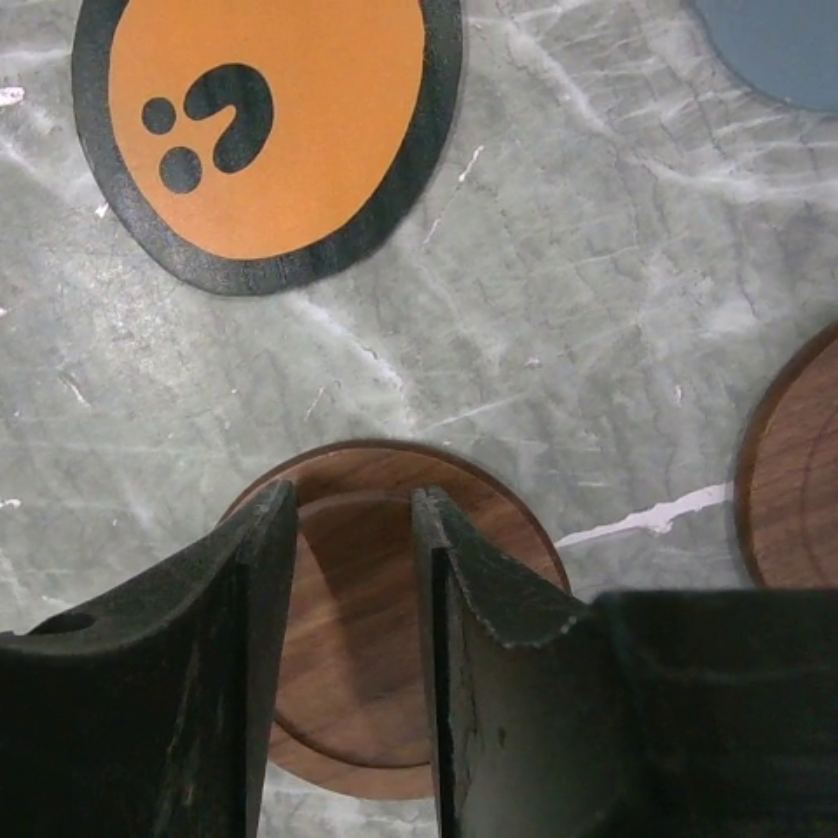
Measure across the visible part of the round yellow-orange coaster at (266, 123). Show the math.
True size: about 8.0 cm
Edges: (82, 147), (442, 147)
Size in the image = 442 - 82 = 360 px
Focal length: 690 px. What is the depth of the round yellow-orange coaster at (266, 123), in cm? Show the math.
Distance = focal length * true size / size in the image = 690 * 8.0 / 360 = 15.3 cm
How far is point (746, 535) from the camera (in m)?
0.149
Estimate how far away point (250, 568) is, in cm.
9.6
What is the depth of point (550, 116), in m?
0.142
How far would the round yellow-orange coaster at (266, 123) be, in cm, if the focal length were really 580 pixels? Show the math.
Distance = focal length * true size / size in the image = 580 * 8.0 / 360 = 12.9 cm
